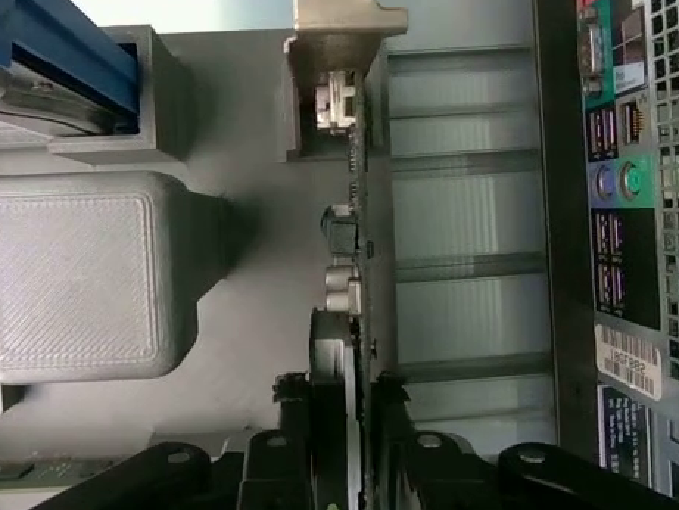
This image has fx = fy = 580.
- The surface at <96, 248> and the surface at <436, 457>: how much farther off is the second one? No need to be exact.
- 31 millimetres
- Looking at this photo, what's the depth of the grey block at <74, 271>? No need to be exact.
- 75 millimetres
- At what distance from the camera does the pale tray at <237, 366> appear? No need to be exact.
- 219 millimetres
- How far from the camera would you say the surface at <665, 39> is? No need to be exact.
- 162 millimetres
- More than 150 millimetres between the camera and the surface at <494, 34>? Answer yes or no.
- yes
- Say the depth of the surface at <192, 403>. No need to be exact.
- 219 millimetres
